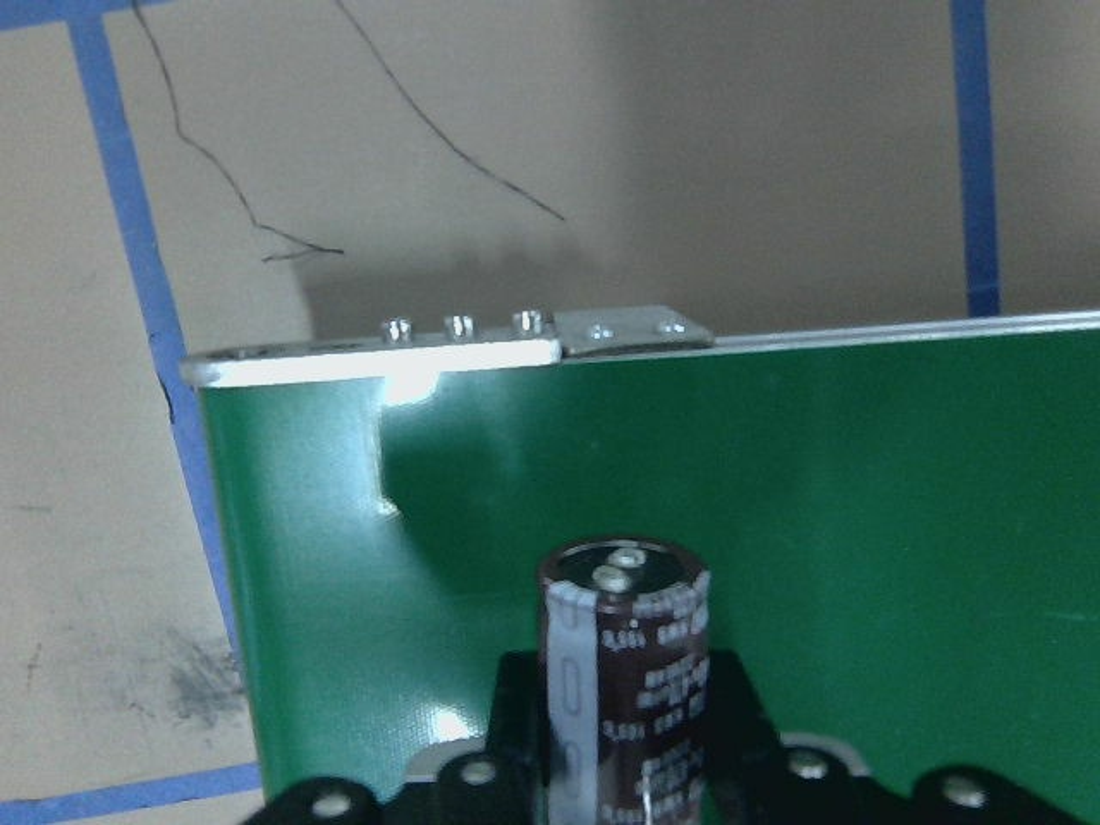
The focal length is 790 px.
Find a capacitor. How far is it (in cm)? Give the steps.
Position in the image: (624, 662)
Edges: (543, 680), (705, 680)
Size in the image = 705 − 543 = 162 px
Physical size ≈ 2.7 cm
Depth = focal length × physical size ÷ size in the image = 790 × 2.7 ÷ 162 = 13.2 cm
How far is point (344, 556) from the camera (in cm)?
17.5
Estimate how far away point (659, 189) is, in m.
0.232
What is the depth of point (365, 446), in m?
0.170
